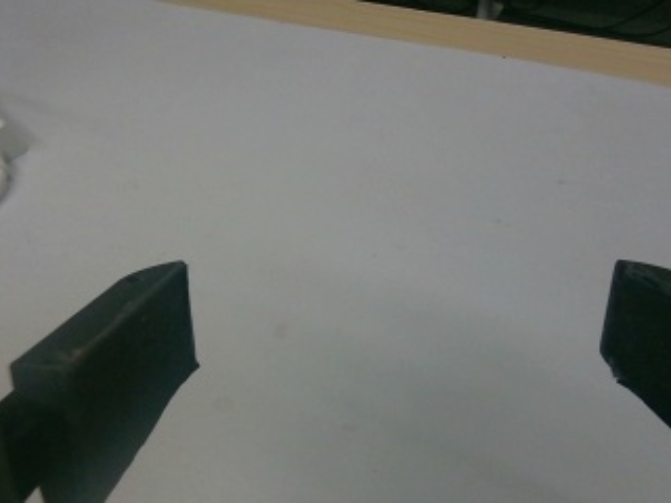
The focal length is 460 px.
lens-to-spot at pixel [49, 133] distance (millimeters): 355
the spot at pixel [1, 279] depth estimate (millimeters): 269
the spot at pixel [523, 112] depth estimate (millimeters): 315
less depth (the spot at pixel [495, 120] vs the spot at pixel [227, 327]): spot at pixel [227, 327]
